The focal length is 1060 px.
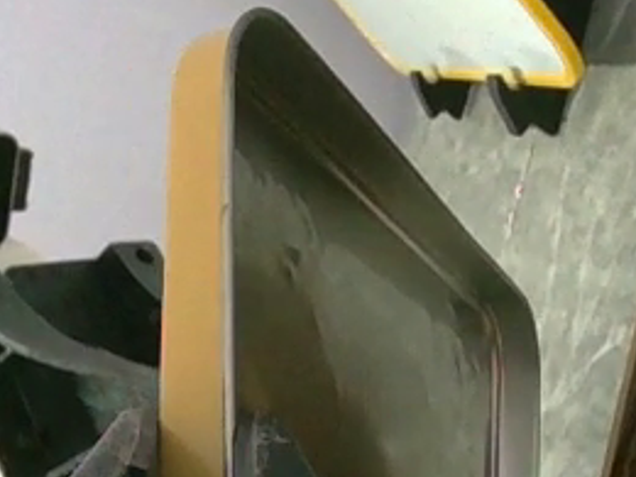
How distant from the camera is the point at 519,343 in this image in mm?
282

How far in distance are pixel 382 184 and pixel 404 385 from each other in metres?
0.042

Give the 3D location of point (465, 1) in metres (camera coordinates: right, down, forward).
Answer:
(0.064, -0.103, 0.477)

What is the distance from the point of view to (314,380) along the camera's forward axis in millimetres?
184

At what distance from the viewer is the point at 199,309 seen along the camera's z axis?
0.137 meters

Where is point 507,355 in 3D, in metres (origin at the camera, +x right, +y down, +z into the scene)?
(0.049, 0.031, 0.280)

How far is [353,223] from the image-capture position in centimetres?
21.2

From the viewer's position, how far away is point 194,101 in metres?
0.151

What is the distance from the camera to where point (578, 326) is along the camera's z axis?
0.443 metres

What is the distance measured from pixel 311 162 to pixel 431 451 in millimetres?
71

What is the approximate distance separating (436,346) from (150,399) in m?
0.081

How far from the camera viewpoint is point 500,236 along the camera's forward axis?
55.8 centimetres

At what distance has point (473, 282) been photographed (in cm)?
26.6

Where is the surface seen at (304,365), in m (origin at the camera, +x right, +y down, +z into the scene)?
(-0.003, 0.022, 0.181)

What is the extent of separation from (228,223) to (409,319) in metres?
0.098

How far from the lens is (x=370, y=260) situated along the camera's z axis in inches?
8.52
